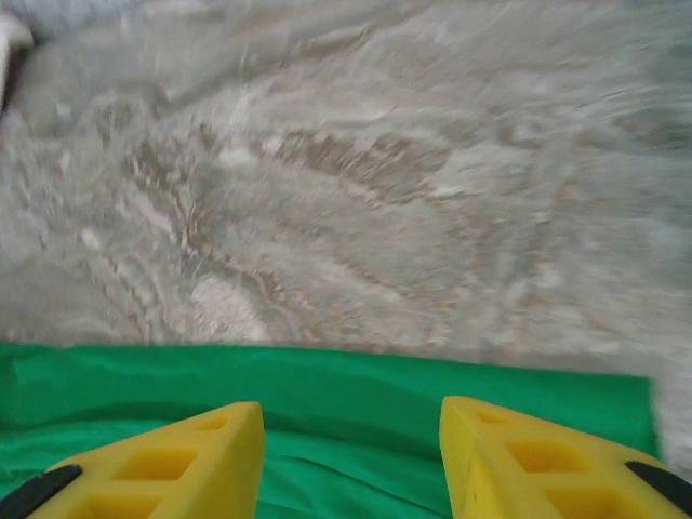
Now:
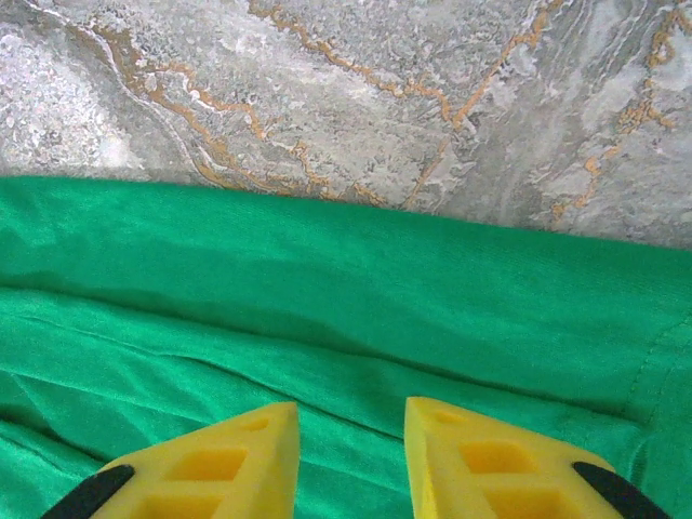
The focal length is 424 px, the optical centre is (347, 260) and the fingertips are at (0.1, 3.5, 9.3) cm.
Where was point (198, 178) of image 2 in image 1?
[302, 346]
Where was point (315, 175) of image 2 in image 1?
[368, 341]
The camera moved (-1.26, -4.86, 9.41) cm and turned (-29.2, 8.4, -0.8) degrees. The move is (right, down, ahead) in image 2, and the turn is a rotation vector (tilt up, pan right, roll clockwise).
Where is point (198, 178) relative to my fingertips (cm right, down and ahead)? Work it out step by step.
Same point in image 1: (302, 346)
Lens distortion: small
With the camera's turn undone = (302, 346) rotated by (29.2, -8.4, 0.8) degrees = (234, 122)
Parallax in y = 122 - 178 = -56 px
Pixels from centre = 122 - 260 = -138 px
Depth = (focal length * move down - pixels from centre * move ahead) / parallax = (424 * (-4.86) - (-138) * 9.41) / (-56) = (-2060.64 - (-1298.58)) / (-56) = -762.06 / (-56) = 13.6 cm
Right of the camera = (x - centre x) * depth / focal length = (198 - 347) * 13.6 / 424 = -4.8 cm
Down from the camera = (y - centre y) * depth / focal length = (178 - 260) * 13.6 / 424 = -2.6 cm
From the fingertips = (right, down, depth) - fingertips = (-4.8, -2.6, 13.6) - (0.1, 3.5, 9.3) = (-4.9, -6.1, 4.3) cm
Between the fingers? no
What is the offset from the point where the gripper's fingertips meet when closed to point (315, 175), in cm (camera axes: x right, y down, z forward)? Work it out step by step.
Same point in image 1: (368, 341)
Lens distortion: small
With the camera's turn undone = (368, 341) rotated by (29.2, -8.4, 0.8) degrees = (304, 118)
Parallax in y = 118 - 175 = -57 px
Pixels from centre = 118 - 260 = -142 px
Depth = (focal length * move down - pixels from centre * move ahead) / parallax = (424 * (-4.86) - (-142) * 9.41) / (-57) = (-2060.64 - (-1336.22)) / (-57) = -724.42 / (-57) = 12.7 cm
Right of the camera = (x - centre x) * depth / focal length = (315 - 347) * 12.7 / 424 = -1.0 cm
Down from the camera = (y - centre y) * depth / focal length = (175 - 260) * 12.7 / 424 = -2.5 cm
From the fingertips = (right, down, depth) - fingertips = (-1.0, -2.5, 12.7) - (0.1, 3.5, 9.3) = (-1.1, -6.0, 3.4) cm
Between the fingers? no
